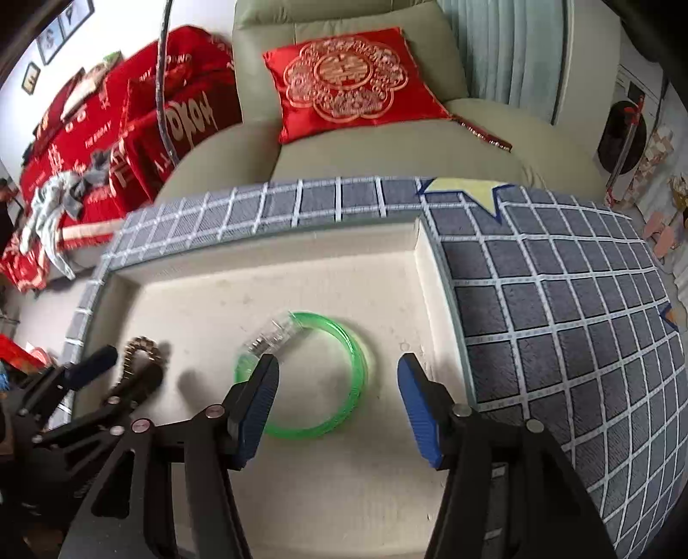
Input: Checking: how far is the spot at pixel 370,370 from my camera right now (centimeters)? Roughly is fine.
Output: ~15 centimeters
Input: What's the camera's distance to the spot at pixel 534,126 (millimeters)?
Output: ~405 millimeters
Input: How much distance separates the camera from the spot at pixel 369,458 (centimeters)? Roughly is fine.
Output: ~12 centimeters
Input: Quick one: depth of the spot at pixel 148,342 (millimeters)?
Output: ~165 millimeters
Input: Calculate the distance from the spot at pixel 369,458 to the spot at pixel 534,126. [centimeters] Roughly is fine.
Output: ~73 centimeters
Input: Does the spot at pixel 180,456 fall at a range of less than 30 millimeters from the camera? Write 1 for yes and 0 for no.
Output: 0
